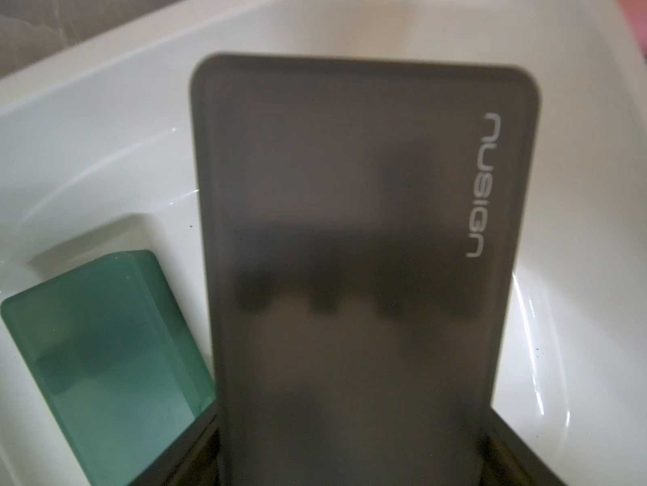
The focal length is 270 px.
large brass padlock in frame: 0.
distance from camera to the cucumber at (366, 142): Not in this picture.
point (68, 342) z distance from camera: 15.8 centimeters.
